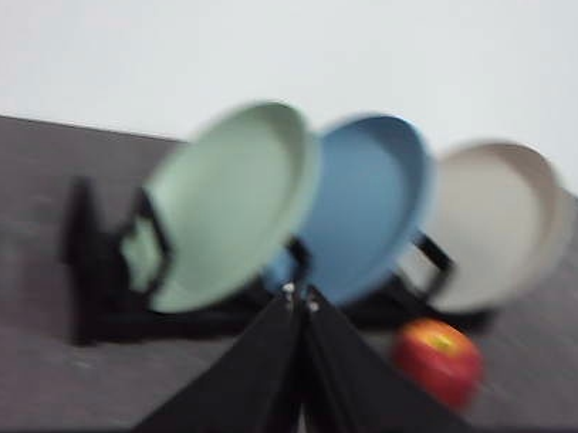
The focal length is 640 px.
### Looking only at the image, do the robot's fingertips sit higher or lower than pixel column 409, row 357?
higher

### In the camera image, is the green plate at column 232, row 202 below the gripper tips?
no

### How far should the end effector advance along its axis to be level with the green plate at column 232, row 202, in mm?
~388mm

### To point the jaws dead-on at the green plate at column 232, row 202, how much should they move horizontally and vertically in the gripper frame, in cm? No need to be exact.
6cm to the left / 14cm down

